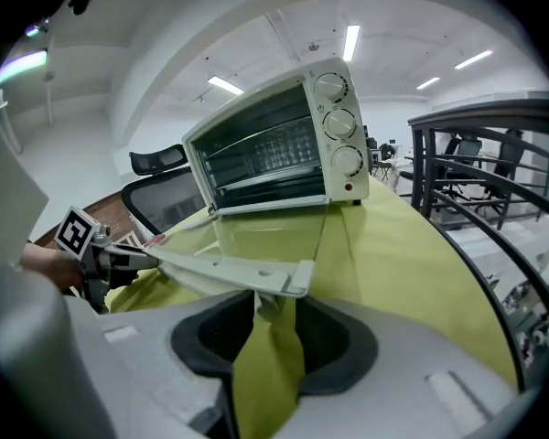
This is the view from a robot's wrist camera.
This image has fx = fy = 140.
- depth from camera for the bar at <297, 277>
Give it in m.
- 0.096 m
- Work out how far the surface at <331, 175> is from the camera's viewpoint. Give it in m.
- 0.230 m
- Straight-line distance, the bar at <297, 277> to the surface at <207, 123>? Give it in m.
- 0.366 m
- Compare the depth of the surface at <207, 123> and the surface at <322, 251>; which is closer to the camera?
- the surface at <322, 251>
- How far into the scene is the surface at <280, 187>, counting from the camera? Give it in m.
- 0.332 m
